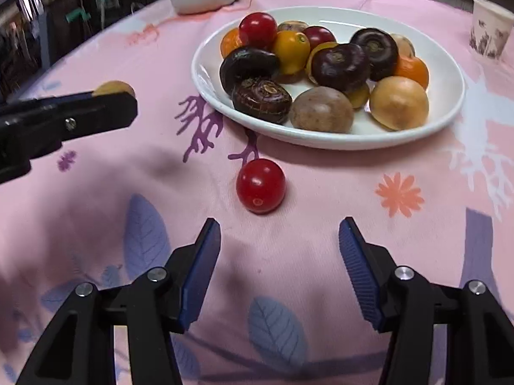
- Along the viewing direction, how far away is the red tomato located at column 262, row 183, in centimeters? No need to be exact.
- Approx. 14 centimeters.
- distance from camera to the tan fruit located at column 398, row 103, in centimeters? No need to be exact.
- Approx. 16 centimeters.
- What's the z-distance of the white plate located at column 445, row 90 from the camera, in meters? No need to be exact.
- Approx. 0.19 meters.
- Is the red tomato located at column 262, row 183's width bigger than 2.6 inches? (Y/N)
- N.
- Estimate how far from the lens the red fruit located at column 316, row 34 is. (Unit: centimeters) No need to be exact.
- Approx. 22 centimeters.
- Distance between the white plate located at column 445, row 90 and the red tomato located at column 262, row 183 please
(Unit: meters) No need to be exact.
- Approx. 0.18 meters.
